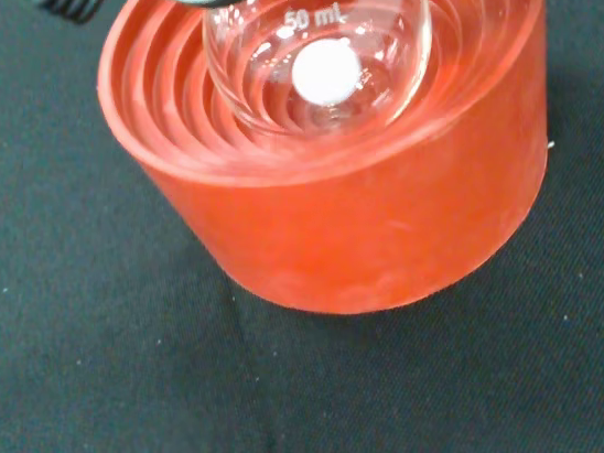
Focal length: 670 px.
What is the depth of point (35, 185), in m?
0.20
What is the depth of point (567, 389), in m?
0.13
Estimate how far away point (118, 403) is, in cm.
15.8
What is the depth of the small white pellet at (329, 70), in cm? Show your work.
True span ~ 1.3 cm
Edges: (296, 88), (357, 57)
Apparent span = sqrt((357 - 296)**2 + (88 - 57)**2) = 68 px
Distance = focal length * true span / apparent span = 670 * 1.3 / 68 = 12.8 cm
